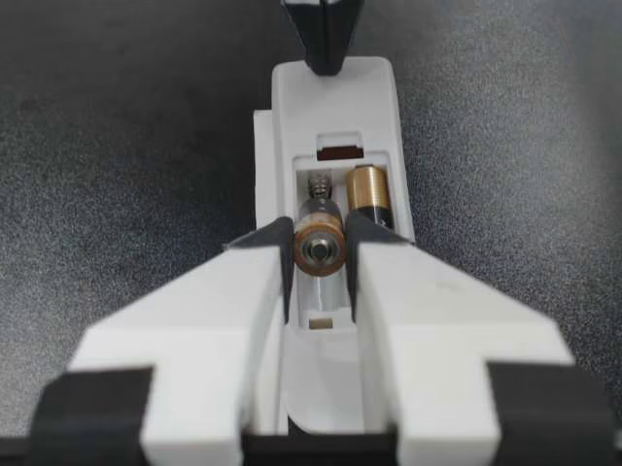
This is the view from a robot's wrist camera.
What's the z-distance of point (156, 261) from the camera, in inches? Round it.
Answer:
about 9 in
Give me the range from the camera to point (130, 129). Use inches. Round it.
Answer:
about 10 in
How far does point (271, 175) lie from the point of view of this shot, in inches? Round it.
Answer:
about 9 in
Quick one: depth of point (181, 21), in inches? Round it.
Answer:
about 11 in
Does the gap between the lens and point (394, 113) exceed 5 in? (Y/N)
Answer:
Y
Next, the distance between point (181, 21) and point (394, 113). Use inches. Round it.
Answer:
about 5 in
